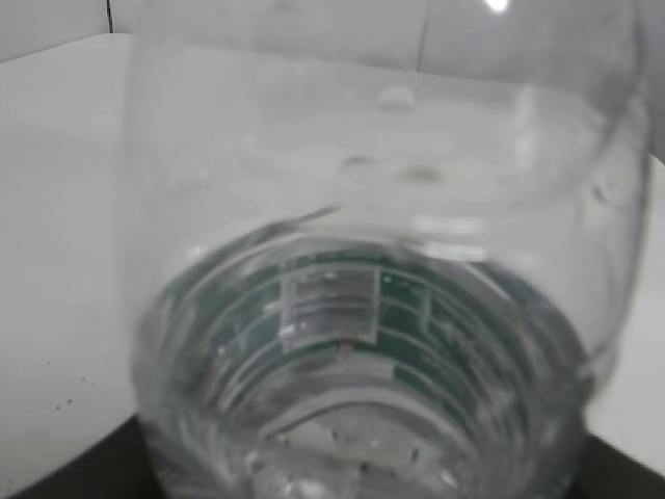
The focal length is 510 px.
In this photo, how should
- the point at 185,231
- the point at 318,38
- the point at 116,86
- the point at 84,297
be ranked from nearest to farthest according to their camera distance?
1. the point at 84,297
2. the point at 185,231
3. the point at 116,86
4. the point at 318,38

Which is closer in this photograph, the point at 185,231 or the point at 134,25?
the point at 185,231

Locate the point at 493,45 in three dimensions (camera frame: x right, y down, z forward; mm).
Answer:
(183, -214, 588)

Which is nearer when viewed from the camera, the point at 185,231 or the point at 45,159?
the point at 185,231

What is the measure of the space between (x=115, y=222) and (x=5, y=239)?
0.046m

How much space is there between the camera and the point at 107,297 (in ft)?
0.661

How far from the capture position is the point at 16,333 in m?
0.179

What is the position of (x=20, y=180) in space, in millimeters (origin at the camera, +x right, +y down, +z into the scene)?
(-168, -28, 278)

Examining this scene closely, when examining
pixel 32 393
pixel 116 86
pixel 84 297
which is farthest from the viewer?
pixel 116 86

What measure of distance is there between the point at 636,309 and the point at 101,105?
1.256ft

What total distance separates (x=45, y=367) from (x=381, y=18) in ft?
1.745

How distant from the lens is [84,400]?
6.21 inches

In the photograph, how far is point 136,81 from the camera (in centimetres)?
45.9

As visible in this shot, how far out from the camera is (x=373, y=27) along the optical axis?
1.940 ft

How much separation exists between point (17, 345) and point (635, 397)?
214 mm

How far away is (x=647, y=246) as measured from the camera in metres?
0.279

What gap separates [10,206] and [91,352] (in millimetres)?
121

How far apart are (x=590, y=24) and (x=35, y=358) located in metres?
0.616

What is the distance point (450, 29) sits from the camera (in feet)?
1.927

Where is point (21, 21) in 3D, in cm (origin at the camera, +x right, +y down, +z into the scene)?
(-30.1, -20.4, 49.8)

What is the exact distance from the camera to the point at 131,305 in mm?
207

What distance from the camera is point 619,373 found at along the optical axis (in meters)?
0.192

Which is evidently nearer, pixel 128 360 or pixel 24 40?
pixel 128 360
